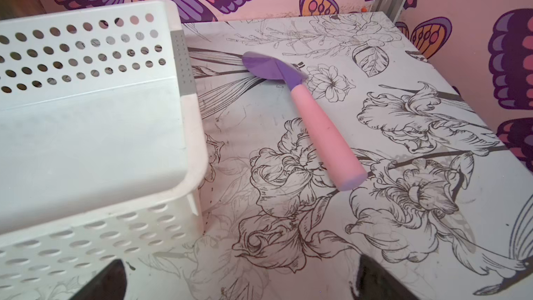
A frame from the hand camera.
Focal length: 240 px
Question: Teleop check — nudging the hand 20 centimetres forward, would it still be short of the white basket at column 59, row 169?
Answer: no

Question: For the white basket, what's the left/right correction for the gripper?
Answer: 16.3 centimetres to the left

